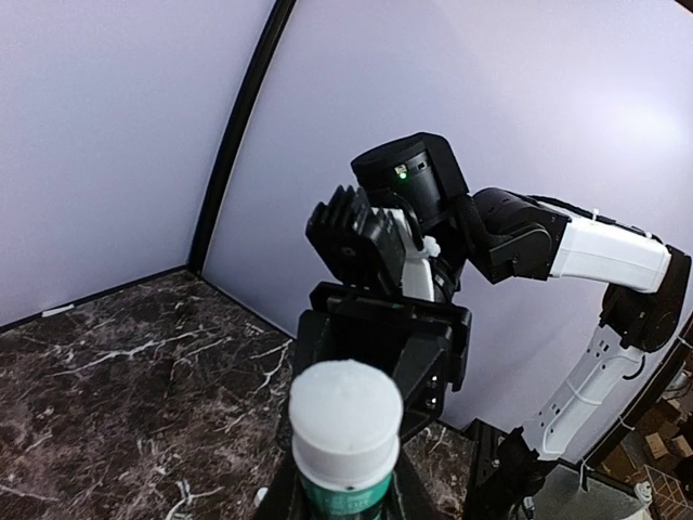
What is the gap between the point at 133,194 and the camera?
0.597 meters

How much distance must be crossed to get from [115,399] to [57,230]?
281 mm

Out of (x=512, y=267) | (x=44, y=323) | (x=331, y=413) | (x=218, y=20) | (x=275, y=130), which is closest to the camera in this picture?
(x=331, y=413)

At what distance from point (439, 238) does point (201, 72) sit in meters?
0.566

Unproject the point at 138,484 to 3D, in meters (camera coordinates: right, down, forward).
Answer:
(-0.225, 0.252, 0.326)

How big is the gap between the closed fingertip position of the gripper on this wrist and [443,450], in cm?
58.2

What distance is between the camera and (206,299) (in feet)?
2.357

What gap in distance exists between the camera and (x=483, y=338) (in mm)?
660

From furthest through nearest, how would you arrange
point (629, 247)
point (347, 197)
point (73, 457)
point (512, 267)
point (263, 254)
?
point (263, 254), point (73, 457), point (629, 247), point (512, 267), point (347, 197)

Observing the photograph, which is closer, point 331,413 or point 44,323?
point 331,413

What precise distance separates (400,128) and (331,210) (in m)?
0.537

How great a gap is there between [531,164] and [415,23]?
1.085 feet

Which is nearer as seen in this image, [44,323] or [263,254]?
[44,323]

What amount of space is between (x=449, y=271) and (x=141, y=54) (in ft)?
1.782

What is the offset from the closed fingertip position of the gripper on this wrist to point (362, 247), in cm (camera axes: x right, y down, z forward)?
(0.8, -6.0, 6.5)

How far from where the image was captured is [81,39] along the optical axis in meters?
0.357

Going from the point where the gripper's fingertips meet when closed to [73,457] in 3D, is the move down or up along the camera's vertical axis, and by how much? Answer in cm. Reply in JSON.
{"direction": "down", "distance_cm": 17.1}

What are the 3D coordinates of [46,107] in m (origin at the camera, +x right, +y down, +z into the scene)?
(-0.393, -0.207, 0.364)

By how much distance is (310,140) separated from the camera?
709 mm

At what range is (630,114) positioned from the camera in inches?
18.35

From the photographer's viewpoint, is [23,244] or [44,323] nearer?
[23,244]

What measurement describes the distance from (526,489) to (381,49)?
2.506 feet

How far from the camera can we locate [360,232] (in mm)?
151

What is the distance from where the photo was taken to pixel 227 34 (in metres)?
0.592

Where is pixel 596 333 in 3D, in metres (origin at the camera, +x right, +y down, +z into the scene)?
(0.326, 0.090, 0.385)

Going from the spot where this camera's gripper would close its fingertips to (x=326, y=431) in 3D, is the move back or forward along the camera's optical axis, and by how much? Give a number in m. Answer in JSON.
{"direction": "back", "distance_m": 0.043}

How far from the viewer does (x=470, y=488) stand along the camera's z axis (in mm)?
505
